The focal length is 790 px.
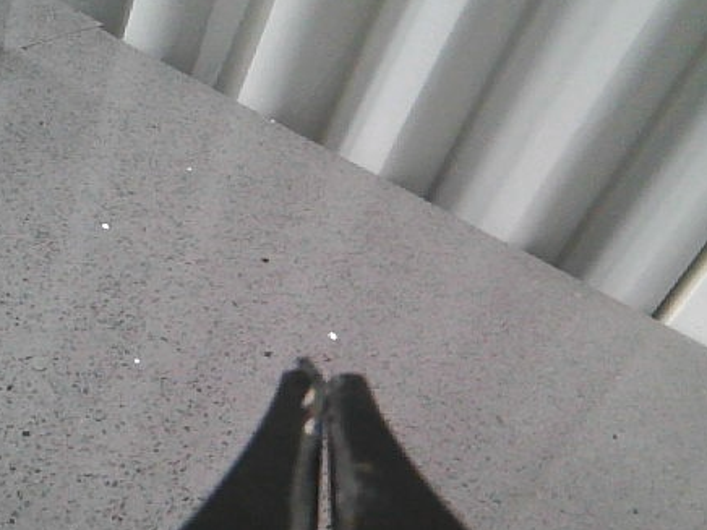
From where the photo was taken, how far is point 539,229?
703 mm

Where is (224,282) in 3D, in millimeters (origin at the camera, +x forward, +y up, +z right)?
(487, -11, -79)

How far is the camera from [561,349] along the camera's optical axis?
58.8cm

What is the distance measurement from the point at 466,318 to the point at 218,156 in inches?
8.92

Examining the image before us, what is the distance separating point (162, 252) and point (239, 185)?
12.0cm

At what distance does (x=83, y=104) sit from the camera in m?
0.592

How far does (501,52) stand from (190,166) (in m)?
0.282

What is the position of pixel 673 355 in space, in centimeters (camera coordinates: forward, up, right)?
(64.7, -7.1, 25.4)

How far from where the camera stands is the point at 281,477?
0.278 ft

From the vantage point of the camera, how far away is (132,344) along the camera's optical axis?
1.354 feet

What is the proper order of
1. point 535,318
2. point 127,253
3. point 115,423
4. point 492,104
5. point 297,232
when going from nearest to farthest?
point 115,423
point 127,253
point 297,232
point 535,318
point 492,104

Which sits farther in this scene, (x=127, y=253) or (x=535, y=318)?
(x=535, y=318)

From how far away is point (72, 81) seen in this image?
2.013ft

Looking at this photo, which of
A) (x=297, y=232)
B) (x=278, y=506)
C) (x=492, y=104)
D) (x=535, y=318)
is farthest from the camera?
(x=492, y=104)

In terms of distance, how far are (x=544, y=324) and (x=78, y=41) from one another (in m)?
0.458

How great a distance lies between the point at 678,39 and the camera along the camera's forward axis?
2.019ft

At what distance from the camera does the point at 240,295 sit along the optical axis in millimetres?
483

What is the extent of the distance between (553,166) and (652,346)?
6.42 inches

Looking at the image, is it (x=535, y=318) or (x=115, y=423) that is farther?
(x=535, y=318)

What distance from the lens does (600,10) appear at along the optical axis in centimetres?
61.3

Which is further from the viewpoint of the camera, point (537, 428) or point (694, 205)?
point (694, 205)

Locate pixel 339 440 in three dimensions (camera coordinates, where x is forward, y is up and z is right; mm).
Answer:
(92, -20, -2)

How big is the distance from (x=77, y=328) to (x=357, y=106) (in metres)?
0.385
